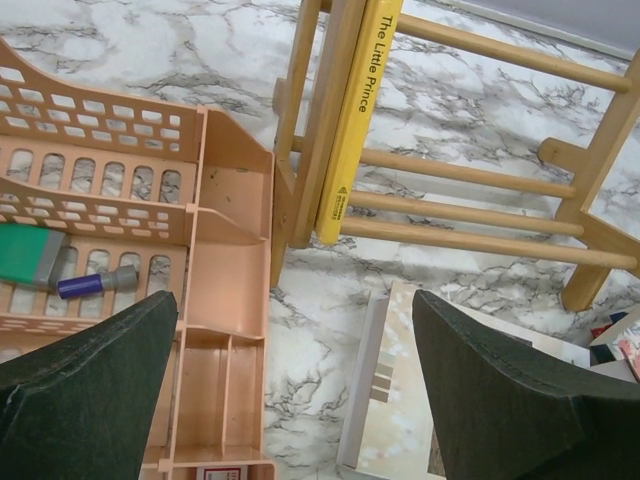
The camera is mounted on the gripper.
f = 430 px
nearer the camera? point (x=298, y=204) or point (x=146, y=81)
Tell me briefly. Looks like point (x=298, y=204).
From the camera's viewpoint, is point (x=468, y=356) closer in than point (x=442, y=191)? Yes.
Give the depth of point (x=66, y=303) relative to the camera. Roughly is fine. Answer in a sentence. That's 33 centimeters.
Which object lies further away from the lens, point (x=402, y=54) or point (x=66, y=410)? Answer in a sentence. Point (x=402, y=54) is the more distant one.
